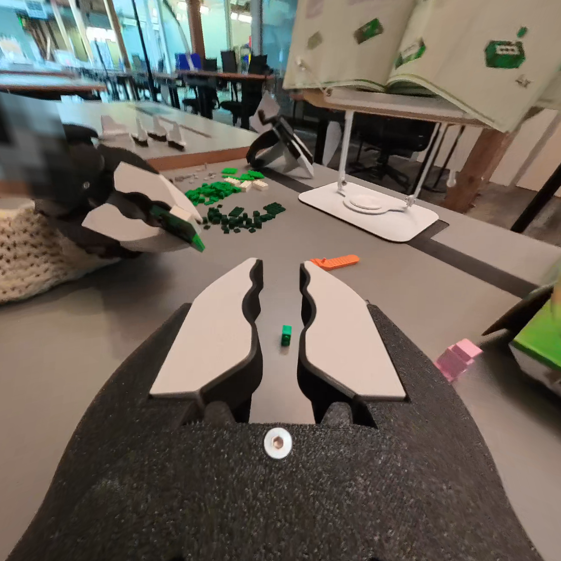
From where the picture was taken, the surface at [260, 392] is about 18 centimeters away.
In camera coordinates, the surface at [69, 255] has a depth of 25 centimeters.
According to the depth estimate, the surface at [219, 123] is 92 centimeters from the camera.
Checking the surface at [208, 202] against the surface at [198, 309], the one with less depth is the surface at [198, 309].
